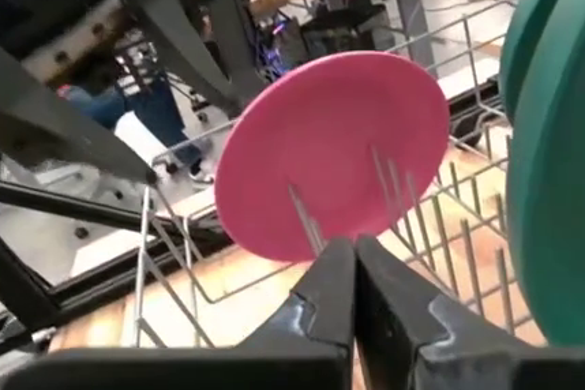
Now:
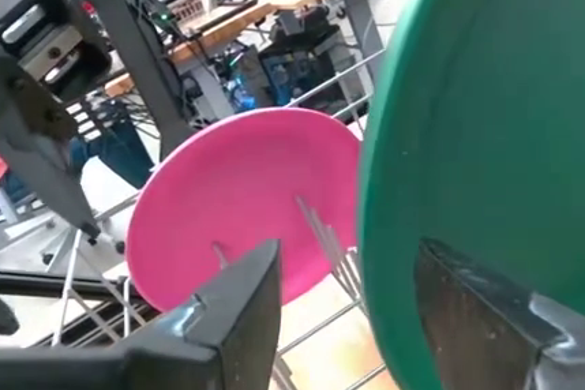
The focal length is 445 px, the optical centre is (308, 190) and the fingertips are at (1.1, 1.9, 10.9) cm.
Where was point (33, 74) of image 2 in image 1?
out of view
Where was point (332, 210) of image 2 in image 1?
[407, 161]
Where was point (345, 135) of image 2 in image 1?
[431, 87]
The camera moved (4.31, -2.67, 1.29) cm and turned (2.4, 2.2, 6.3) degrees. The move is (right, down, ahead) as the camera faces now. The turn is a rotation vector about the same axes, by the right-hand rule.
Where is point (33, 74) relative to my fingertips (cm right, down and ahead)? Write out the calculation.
Same point in image 1: out of view, so can't triangulate
Estimated depth ≈ 19.3 cm
Right of the camera ≈ -12.1 cm
Down from the camera ≈ -5.1 cm
Offset = (right, down, depth) - fingertips = (-12.1, -5.1, 19.3) - (1.1, 1.9, 10.9) = (-13.2, -7.0, 8.4) cm
Between the fingers? no
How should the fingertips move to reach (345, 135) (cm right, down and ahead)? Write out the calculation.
Same point in image 1: (431, 87)
Lens distortion: small
Corrected for the turn = (431, 87) rotated by (-2.4, -2.2, -6.3) degrees = (401, 96)
Disparity in x = 401 - 345 = 56 px
Pixels from centre = 401 - 308 = 93 px
Depth = (focal length · move right - pixels from centre · move ahead) / disparity = (445 · 4.31 - 93 · 1.29) / 56 = (1917.95 - 119.97) / 56 = 1797.98 / 56 = 32.1 cm
Right of the camera = (x - centre x) · depth / focal length = (345 - 308) · 32.1 / 445 = 2.7 cm
Down from the camera = (y - centre y) · depth / focal length = (135 - 190) · 32.1 / 445 = -4.0 cm
Offset = (right, down, depth) - fingertips = (2.7, -4.0, 32.1) - (1.1, 1.9, 10.9) = (1.6, -5.9, 21.2) cm
Between the fingers? no
